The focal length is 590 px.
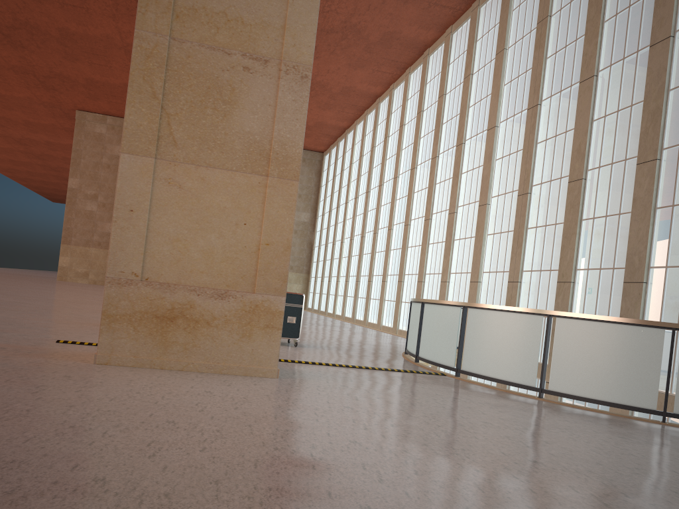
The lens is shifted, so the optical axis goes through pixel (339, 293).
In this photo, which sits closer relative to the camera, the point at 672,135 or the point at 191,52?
the point at 191,52

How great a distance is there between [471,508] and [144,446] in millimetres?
2924

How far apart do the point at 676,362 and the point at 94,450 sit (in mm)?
14941

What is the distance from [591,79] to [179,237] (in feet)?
53.3

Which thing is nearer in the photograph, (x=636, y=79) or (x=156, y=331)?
(x=156, y=331)

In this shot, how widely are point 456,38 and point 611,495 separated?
31193 mm

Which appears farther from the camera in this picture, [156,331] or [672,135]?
[672,135]

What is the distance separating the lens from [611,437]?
8.39 metres

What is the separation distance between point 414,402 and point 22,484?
6.39m

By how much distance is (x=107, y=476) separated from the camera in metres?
4.44

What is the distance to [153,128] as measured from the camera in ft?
32.2

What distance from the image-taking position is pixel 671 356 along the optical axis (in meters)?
10.2

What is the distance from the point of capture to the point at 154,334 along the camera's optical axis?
990 centimetres

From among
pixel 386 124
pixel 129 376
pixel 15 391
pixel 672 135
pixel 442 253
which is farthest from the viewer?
pixel 386 124

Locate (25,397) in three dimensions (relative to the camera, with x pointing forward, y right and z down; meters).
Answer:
(6.74, -3.61, 1.20)

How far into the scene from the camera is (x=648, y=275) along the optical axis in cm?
1650

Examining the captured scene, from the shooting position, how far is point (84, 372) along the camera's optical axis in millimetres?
8811

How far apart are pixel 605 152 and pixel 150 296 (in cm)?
1557

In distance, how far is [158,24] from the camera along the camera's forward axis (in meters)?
9.82

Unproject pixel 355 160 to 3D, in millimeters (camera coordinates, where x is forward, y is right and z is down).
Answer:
(51411, 1365, -11591)

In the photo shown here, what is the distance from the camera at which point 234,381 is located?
376 inches

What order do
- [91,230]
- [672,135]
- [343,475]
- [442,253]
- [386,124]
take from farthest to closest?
[91,230]
[386,124]
[442,253]
[672,135]
[343,475]

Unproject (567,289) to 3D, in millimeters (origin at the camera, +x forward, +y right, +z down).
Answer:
(19839, 7701, -101)
